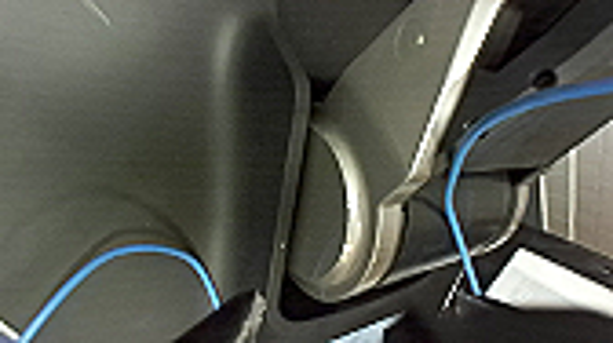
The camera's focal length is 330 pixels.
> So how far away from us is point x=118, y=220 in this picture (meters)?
0.183 m or so.
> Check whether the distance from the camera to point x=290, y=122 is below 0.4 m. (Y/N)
Y
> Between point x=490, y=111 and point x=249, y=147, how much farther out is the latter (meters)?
Roughly 0.064 m.
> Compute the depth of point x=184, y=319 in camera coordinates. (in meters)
Close to 0.217 m.
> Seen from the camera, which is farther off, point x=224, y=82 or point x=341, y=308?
Point x=341, y=308 sits farther back.
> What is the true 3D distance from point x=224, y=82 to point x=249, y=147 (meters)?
It's about 0.042 m.
